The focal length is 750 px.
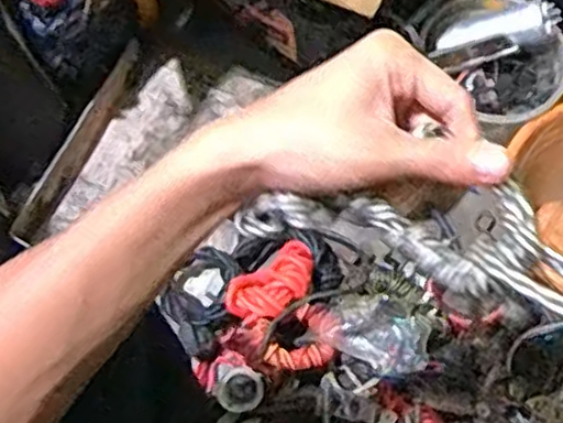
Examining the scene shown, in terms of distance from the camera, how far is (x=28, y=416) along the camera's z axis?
365 mm

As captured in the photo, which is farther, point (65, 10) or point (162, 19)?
point (162, 19)

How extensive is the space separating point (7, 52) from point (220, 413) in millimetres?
450

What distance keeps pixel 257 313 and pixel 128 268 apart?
1.484ft

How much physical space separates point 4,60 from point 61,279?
1.810ft

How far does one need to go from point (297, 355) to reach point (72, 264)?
0.461 meters

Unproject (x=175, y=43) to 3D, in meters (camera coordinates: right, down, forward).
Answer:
(-0.147, -0.235, 1.077)

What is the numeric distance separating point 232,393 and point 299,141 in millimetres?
538

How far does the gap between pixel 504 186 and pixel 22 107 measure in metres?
0.704

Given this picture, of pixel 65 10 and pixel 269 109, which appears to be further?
pixel 65 10

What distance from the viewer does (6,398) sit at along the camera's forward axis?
0.359m

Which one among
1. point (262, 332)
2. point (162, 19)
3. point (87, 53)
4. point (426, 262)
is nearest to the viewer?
point (426, 262)

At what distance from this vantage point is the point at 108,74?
980mm

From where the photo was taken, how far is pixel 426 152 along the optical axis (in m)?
0.328

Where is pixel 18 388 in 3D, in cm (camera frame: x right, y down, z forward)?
(-12.2, 8.3, 36.1)

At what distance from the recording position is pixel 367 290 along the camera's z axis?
2.699ft

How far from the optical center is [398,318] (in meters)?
0.806

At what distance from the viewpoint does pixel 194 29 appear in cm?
108.2

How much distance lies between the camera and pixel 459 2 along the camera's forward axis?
87.8 cm

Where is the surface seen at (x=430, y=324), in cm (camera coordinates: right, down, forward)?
(16.2, 12.2, 79.9)

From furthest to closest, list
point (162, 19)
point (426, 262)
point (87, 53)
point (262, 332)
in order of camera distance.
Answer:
point (162, 19), point (87, 53), point (262, 332), point (426, 262)

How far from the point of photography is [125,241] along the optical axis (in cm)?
36.0

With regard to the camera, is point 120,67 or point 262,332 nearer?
point 262,332
